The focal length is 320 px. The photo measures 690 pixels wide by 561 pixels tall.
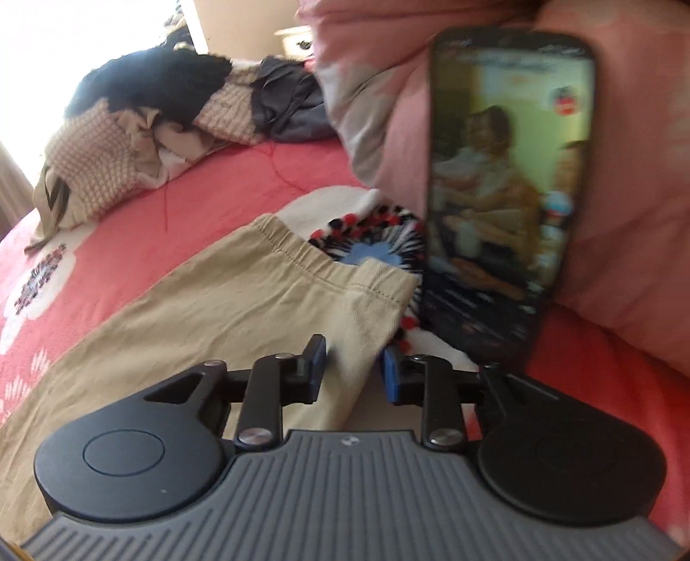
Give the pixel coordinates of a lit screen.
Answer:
(509, 190)

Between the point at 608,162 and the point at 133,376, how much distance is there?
0.27 m

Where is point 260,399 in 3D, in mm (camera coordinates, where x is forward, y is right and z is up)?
(71, -22, -30)

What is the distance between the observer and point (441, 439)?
0.185 feet

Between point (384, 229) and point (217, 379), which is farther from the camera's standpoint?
point (384, 229)

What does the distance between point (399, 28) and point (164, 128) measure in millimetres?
358

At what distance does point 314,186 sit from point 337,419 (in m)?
0.23

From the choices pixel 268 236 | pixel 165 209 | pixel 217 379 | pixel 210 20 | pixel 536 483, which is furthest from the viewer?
pixel 210 20

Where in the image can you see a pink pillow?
(638, 181)

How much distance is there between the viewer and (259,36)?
137.4cm

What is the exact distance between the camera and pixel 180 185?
370mm

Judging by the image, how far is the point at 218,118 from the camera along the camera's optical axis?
384 millimetres

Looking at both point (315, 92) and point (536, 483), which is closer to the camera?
point (536, 483)

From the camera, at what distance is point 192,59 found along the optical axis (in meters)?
0.39

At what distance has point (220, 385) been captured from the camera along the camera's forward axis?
0.08 metres

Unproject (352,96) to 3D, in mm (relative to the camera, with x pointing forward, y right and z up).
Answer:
(187, 1, 115)

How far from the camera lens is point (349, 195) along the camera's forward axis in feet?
0.91

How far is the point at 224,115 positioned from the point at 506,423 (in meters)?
0.47

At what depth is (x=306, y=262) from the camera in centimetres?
19.6
